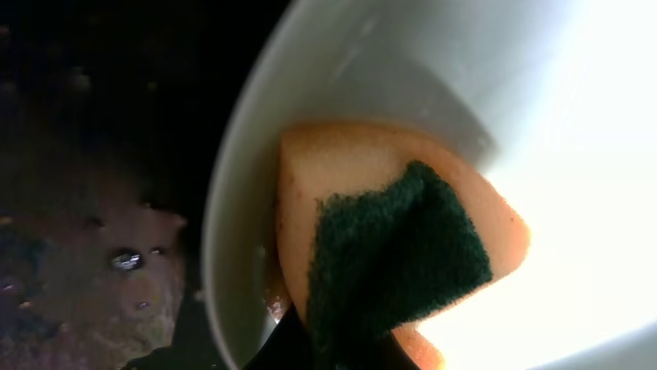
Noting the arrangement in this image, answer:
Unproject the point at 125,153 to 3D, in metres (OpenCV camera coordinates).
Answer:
(-0.043, -0.007, 0.069)

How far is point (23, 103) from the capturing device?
0.202ft

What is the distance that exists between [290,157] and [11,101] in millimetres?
52

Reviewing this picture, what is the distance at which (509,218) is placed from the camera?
0.292ft

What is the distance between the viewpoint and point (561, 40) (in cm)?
7.2

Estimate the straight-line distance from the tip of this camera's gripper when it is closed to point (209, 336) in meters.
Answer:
0.038

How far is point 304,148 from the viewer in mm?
70

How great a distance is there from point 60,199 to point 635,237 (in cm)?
16.6

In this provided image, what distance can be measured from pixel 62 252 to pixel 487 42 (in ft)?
0.351

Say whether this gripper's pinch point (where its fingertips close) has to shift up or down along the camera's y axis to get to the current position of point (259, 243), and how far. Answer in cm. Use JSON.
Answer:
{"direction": "up", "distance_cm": 1.9}

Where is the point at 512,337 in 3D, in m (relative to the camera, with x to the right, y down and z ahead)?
(0.070, 0.059, 0.127)

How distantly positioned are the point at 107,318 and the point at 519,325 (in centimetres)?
13.7

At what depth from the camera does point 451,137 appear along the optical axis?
8.2cm

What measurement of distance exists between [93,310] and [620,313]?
0.180 metres

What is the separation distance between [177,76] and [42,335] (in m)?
0.081

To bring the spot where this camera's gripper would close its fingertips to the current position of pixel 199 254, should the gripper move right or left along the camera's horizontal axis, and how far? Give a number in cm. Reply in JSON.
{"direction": "left", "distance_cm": 3.2}

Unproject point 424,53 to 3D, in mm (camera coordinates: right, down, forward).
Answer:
(20, -28, 70)

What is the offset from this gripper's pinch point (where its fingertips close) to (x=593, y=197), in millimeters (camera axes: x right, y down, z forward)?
(80, -30, 3)

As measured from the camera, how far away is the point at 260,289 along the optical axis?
89mm

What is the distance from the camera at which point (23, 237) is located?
0.074 meters

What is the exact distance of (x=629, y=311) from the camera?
0.419ft

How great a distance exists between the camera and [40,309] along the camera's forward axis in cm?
8.4
